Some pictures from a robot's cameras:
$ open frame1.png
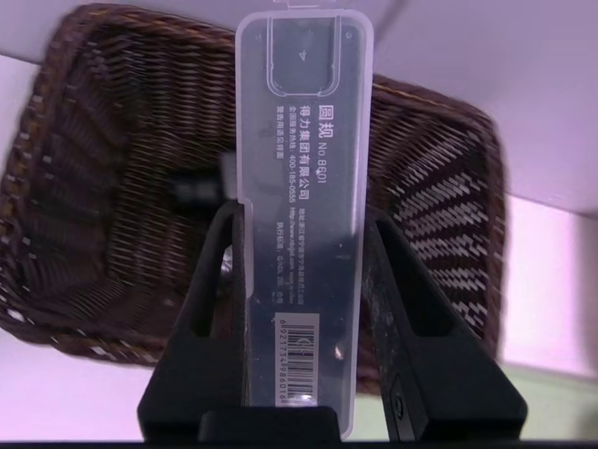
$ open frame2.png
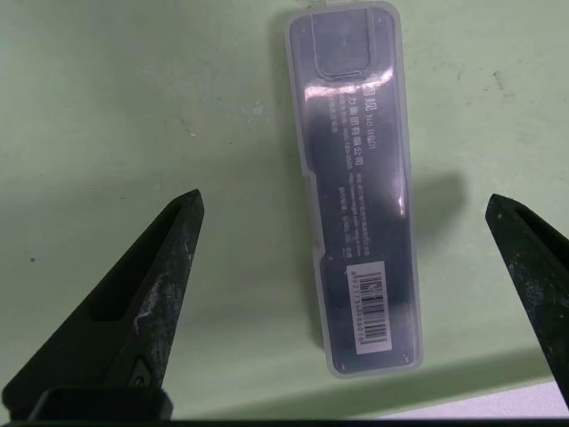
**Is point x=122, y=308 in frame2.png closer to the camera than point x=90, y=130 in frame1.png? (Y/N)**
Y

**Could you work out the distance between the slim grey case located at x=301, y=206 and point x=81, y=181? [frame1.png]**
approximately 18.9 centimetres

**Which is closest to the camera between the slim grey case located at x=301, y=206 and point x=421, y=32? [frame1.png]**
the slim grey case located at x=301, y=206

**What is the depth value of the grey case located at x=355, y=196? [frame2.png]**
approximately 12.5 centimetres

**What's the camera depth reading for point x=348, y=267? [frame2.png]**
approximately 13.0 centimetres

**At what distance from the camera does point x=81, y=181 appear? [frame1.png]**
approximately 25.6 centimetres

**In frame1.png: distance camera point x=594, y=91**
approximately 26.5 centimetres

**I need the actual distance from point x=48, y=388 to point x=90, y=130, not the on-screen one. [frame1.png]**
approximately 18.1 centimetres

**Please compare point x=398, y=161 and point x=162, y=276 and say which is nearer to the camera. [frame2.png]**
point x=162, y=276

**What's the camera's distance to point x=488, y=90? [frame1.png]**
approximately 27.8 centimetres

